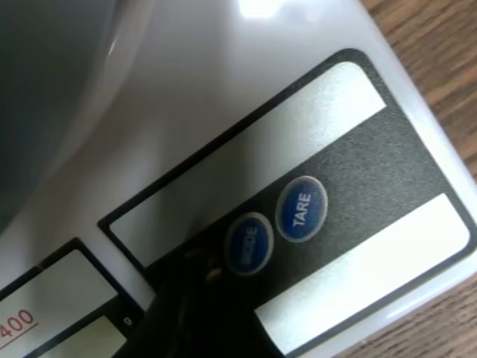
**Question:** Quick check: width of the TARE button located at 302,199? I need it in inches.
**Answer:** 0.4 inches

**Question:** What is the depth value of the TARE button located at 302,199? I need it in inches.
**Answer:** 3.6 inches

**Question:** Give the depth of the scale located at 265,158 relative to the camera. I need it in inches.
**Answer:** 3.5 inches

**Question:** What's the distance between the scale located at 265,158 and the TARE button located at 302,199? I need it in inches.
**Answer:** 0.5 inches

